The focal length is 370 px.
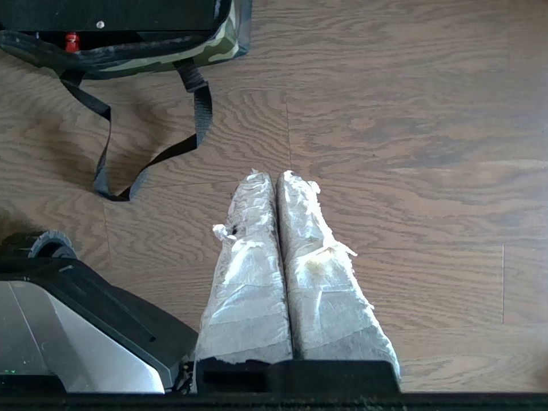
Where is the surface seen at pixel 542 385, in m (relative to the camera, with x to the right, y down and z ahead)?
(0.436, 0.293, 0.636)

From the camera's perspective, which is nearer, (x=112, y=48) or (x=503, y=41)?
(x=112, y=48)

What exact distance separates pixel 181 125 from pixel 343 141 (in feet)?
0.797

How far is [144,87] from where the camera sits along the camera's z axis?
1.757 ft

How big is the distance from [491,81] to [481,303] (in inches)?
13.26

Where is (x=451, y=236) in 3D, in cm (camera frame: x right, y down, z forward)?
(26.8, 4.7, 58.5)

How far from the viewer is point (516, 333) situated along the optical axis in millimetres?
619

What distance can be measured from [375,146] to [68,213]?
48.8 cm

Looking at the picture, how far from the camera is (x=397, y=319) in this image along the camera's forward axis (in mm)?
607

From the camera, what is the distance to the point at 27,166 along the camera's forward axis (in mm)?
547

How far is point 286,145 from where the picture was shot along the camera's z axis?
0.557 metres

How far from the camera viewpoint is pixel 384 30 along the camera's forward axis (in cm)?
54.0

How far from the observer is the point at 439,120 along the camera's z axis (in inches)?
22.05

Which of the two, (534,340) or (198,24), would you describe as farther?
(534,340)

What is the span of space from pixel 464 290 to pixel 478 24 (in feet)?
1.289

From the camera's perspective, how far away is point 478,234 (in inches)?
23.12

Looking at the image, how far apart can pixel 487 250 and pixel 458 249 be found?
0.044m

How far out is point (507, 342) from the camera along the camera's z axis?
0.621 meters

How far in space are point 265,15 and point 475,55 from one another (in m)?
0.304

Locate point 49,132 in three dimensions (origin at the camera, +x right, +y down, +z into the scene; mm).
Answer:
(-347, -114, 541)
